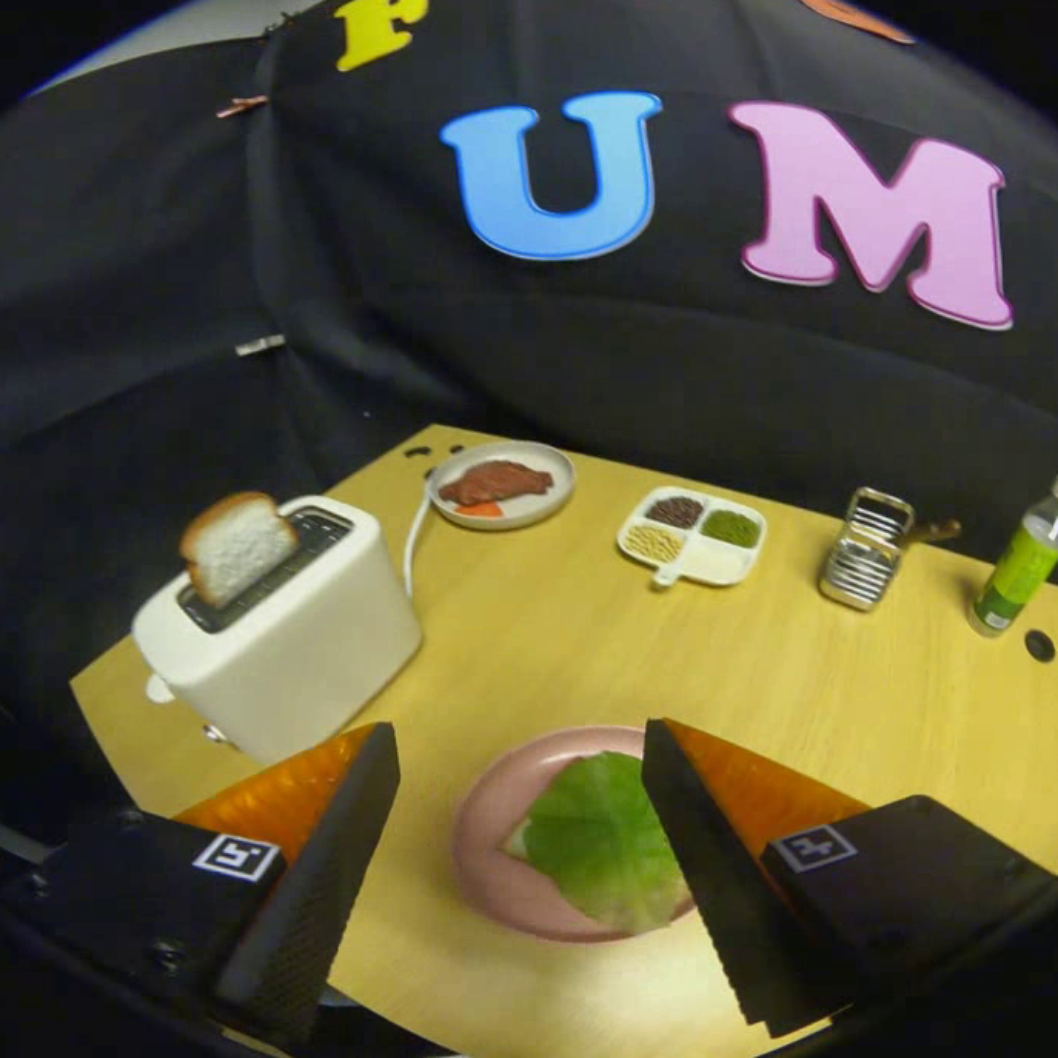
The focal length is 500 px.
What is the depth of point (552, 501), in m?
0.62
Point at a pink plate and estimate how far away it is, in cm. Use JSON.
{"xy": [484, 823], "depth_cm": 30.8}
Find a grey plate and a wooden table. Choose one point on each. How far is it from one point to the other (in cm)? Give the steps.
Grey plate: at (556, 472), depth ≈ 70.0 cm
Wooden table: at (910, 699), depth ≈ 34.5 cm
Difference in the image plane ≈ 42.1 cm
Depth difference = 70.0 - 34.5 = 35.5 cm
Straight-line distance = sqrt(difference in the image plane^2 + depth difference^2) = sqrt(42.1^2 + 35.5^2) = 55.1 cm
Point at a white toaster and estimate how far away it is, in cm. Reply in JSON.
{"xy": [304, 646], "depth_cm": 33.3}
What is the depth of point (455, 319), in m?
0.78
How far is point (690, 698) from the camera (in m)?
0.40
